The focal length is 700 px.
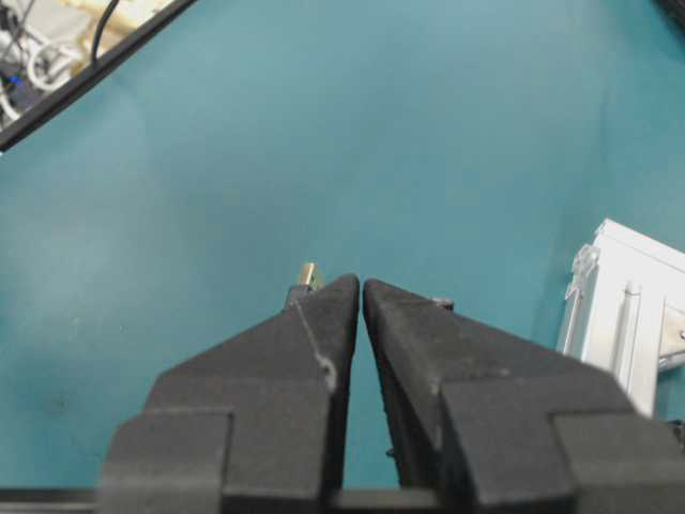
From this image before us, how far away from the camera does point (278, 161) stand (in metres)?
0.316

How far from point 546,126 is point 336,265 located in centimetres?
16.9

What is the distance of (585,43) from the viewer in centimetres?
45.2

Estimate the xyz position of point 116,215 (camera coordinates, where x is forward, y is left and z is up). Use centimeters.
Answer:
(27.5, 8.8, 2.0)

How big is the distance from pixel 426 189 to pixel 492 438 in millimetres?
267

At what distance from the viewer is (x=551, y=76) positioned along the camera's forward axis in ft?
1.367

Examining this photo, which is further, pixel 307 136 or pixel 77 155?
pixel 307 136

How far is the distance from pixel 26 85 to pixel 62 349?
142 millimetres

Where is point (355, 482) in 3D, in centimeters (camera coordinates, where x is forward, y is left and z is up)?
(23.3, -0.6, -7.2)

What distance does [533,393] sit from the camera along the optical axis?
0.239ft

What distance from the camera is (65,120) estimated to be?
0.988 feet

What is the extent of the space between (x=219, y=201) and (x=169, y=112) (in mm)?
58

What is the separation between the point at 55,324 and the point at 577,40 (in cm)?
37.1

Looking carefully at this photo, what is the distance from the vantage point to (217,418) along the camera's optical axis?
69 millimetres

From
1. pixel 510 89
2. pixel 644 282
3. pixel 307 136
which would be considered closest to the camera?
pixel 644 282

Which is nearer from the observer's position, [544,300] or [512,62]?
[544,300]

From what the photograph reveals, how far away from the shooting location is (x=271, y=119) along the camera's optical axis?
333 mm

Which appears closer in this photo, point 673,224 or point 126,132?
point 126,132

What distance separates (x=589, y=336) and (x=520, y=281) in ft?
0.173

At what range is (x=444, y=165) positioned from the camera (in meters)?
0.341

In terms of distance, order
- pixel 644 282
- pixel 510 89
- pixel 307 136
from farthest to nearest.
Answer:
1. pixel 510 89
2. pixel 307 136
3. pixel 644 282

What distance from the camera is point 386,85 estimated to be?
1.220ft

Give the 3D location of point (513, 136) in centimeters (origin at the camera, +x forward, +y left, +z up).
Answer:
(37.0, -9.3, 6.9)
